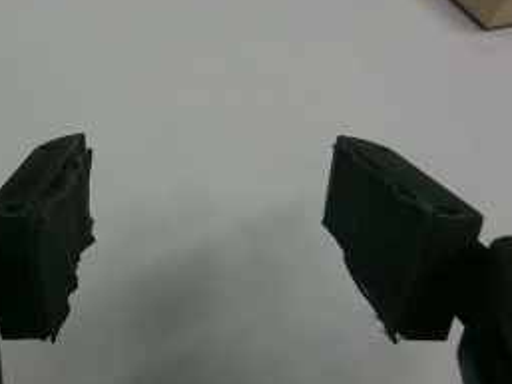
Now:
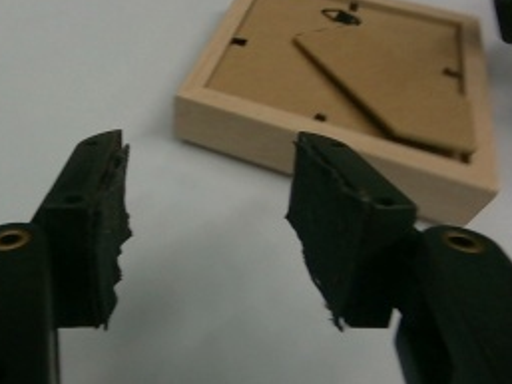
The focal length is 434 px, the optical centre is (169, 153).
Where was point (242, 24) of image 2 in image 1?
moved
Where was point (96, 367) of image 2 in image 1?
[245, 284]
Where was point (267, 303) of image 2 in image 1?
hidden
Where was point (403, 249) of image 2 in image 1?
on the gripper
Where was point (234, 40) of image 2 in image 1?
moved
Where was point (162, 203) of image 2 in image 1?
[293, 153]
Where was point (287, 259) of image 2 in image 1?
hidden
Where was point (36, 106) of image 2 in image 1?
[167, 64]
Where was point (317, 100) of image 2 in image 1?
moved
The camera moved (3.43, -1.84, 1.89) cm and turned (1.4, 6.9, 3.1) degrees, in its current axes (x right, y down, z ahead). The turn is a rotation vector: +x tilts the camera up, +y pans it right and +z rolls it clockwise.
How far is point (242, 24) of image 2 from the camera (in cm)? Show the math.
Same point in image 1: it moved, so can't triangulate
Depth by eye ≈ 21.4 cm
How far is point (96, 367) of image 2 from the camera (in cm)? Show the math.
Same point in image 1: (245, 284)
Lens distortion: small
With the camera's turn undone = (245, 284) rotated by (-1.4, -6.9, -3.1) degrees = (200, 291)
Disparity in x = 200 − 96 = 104 px
Pixels from centre = 200 − 169 = 31 px
Depth = (focal length × move right − pixels from centre × move ahead) ÷ disparity = (434 × 3.43 − 31 × 1.89) ÷ 104 = (1488.62 − 58.59) ÷ 104 = 1430.03 ÷ 104 = 13.8 cm
